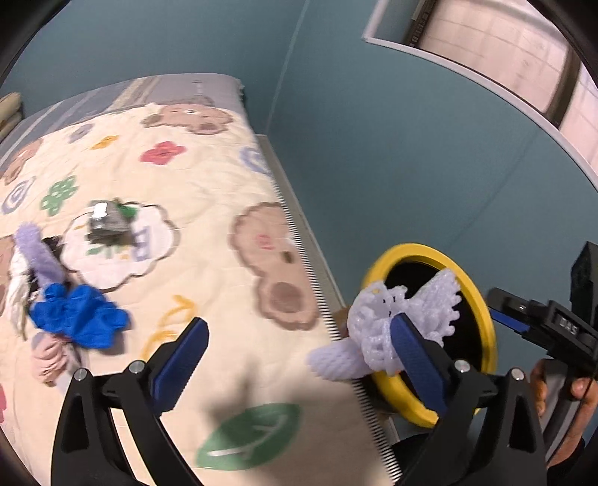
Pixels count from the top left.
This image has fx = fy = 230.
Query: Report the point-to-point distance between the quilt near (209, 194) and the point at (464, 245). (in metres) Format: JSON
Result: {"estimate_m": 0.503}
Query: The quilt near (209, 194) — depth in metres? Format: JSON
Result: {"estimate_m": 0.306}
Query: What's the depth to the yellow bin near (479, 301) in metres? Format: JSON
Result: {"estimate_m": 0.303}
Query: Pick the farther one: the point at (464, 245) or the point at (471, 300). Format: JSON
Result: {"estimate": "point at (464, 245)"}
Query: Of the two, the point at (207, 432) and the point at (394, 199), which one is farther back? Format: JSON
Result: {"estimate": "point at (394, 199)"}
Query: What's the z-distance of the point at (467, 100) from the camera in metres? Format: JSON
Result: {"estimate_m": 0.316}
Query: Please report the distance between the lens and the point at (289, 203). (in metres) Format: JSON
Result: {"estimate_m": 1.150}
